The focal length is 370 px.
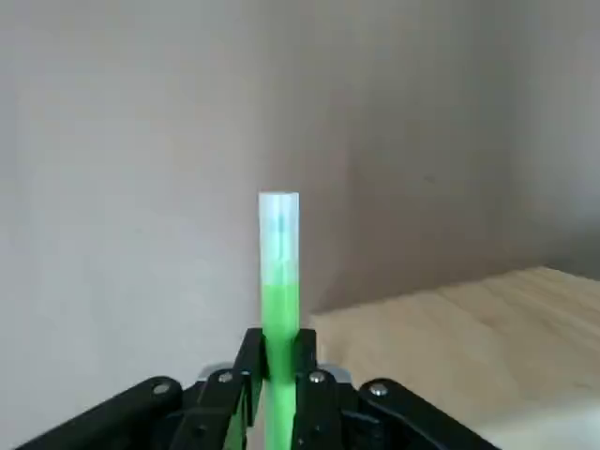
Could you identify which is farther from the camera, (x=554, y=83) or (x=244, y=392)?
(x=554, y=83)

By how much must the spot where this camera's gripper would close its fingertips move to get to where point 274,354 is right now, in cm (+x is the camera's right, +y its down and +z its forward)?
(-0.3, 0.0, -0.7)

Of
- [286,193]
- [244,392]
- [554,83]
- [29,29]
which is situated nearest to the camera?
[244,392]

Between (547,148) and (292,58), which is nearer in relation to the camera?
(292,58)

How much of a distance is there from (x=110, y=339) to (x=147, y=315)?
0.047 m

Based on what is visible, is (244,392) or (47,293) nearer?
(244,392)

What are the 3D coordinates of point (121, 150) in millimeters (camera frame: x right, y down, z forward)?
(-178, -79, 357)

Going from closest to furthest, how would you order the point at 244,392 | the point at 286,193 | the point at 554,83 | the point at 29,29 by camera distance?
the point at 244,392 < the point at 286,193 < the point at 29,29 < the point at 554,83

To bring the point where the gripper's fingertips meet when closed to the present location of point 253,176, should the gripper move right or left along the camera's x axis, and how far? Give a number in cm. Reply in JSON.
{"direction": "left", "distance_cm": 4.0}

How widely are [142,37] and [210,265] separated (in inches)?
9.14

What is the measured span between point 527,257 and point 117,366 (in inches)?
17.81

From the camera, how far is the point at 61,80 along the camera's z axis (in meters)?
0.347

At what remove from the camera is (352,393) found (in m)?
0.107

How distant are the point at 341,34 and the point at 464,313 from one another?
0.286 meters

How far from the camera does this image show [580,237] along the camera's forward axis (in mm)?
393

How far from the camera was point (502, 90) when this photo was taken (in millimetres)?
371

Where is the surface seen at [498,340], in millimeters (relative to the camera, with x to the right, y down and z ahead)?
(137, 77, 251)

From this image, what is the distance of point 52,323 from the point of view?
0.370m

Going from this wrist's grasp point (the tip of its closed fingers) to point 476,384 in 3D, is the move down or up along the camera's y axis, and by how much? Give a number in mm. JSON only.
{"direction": "down", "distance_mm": 38}

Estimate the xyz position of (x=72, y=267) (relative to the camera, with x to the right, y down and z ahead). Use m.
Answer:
(-0.232, 0.038, 0.366)

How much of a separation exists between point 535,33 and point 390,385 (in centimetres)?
41.7

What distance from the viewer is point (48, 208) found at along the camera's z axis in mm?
359

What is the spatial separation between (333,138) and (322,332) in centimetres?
18.9

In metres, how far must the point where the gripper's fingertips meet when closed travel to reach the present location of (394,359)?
0.130

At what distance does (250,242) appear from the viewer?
1.225ft

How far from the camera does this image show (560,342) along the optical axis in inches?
9.17

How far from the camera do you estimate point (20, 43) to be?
0.342m
